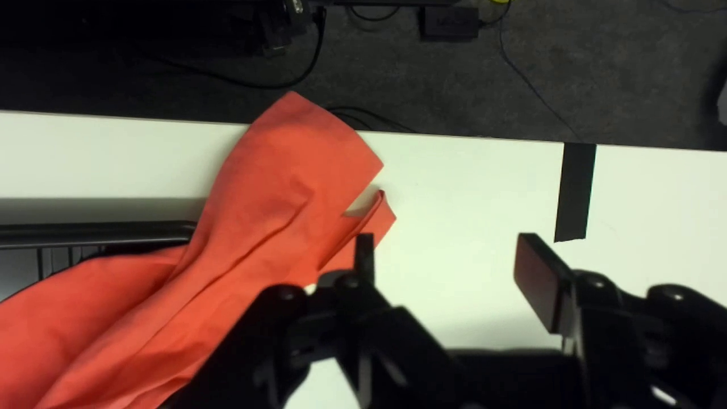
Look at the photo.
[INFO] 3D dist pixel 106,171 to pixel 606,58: 162.4 centimetres.
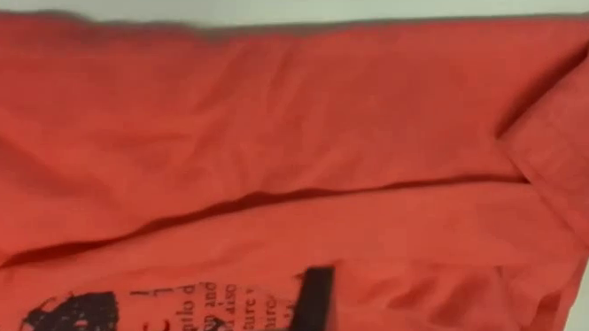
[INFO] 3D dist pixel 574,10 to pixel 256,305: 17.9 centimetres.
